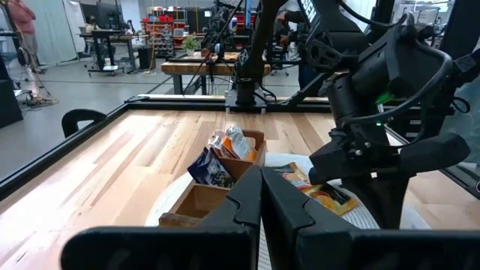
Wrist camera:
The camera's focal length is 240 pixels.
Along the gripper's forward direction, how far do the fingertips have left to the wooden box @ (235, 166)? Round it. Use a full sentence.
In the gripper's forward direction, the gap from the tips to the wooden box @ (235, 166) measures 22 centimetres.

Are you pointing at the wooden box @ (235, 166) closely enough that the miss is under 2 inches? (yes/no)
no

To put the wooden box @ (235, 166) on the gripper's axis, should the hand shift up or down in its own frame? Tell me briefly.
The gripper should go down.

